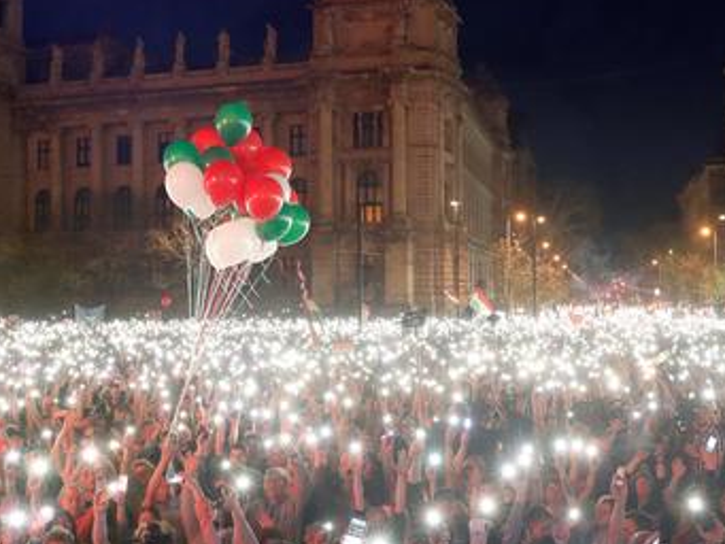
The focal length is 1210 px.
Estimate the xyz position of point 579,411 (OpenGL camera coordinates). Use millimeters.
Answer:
(2961, -1902, -16366)

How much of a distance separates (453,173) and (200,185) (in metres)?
64.4

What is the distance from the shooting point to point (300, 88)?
7784cm

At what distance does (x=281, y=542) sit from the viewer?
8495 millimetres

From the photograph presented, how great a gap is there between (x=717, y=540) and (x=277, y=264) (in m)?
68.3

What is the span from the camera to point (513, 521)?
939 centimetres

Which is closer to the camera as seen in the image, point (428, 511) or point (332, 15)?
point (428, 511)

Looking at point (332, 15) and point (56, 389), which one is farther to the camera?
point (332, 15)

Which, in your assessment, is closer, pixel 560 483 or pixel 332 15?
pixel 560 483

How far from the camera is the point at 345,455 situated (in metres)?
12.4

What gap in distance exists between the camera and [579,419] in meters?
15.3

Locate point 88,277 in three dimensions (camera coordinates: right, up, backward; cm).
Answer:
(-1736, -33, -7772)

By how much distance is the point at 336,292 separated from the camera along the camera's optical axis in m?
73.8

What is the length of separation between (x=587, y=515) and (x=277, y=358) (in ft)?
58.5

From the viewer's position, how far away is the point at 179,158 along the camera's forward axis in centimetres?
1529

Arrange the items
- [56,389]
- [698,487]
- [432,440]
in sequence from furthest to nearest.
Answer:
[56,389]
[432,440]
[698,487]

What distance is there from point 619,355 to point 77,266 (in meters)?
60.2

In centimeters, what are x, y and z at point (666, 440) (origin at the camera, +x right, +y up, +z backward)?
(319, -177, -1253)

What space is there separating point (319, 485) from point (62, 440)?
3.22 m

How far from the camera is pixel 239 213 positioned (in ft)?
53.4

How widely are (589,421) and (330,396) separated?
3.42m

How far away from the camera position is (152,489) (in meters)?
10.6

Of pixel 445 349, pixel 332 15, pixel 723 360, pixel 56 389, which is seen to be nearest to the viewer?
pixel 56 389
